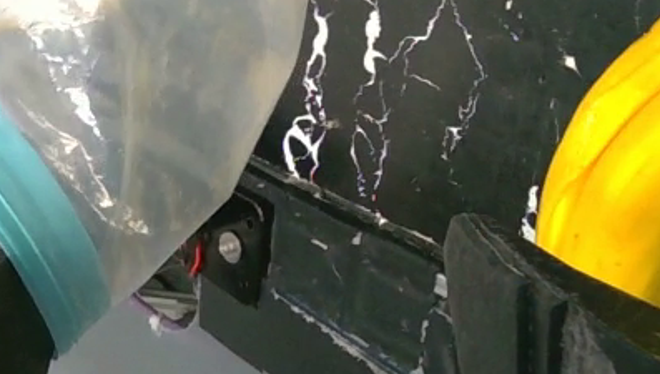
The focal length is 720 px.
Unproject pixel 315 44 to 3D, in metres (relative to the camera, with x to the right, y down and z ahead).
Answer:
(-0.008, -0.073, 0.365)

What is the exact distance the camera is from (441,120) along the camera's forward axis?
323 millimetres

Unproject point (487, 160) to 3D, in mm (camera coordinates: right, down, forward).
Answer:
(67, -12, 312)

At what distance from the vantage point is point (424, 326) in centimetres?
35.8

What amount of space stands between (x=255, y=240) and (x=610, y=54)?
0.227 metres

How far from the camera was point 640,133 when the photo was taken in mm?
202

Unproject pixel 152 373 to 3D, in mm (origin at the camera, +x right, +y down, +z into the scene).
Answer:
(-136, 141, 550)

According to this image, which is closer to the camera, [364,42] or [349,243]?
[364,42]

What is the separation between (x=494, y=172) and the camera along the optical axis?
12.23 inches

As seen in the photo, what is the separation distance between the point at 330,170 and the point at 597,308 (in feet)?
0.938

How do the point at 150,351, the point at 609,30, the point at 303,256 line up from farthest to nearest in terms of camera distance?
the point at 150,351 > the point at 303,256 > the point at 609,30

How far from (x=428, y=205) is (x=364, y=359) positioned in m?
0.098

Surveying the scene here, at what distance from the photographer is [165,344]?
0.529 metres

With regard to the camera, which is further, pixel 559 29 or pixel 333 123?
pixel 333 123

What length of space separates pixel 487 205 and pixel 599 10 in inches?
3.70

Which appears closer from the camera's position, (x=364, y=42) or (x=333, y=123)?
(x=364, y=42)

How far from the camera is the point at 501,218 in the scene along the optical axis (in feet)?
1.029

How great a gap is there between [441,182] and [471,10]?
78 millimetres

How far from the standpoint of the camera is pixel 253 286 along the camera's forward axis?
17.07 inches

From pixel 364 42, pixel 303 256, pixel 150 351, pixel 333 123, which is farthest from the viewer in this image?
pixel 150 351

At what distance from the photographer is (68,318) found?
12.7 cm

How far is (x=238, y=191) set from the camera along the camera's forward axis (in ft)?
1.395
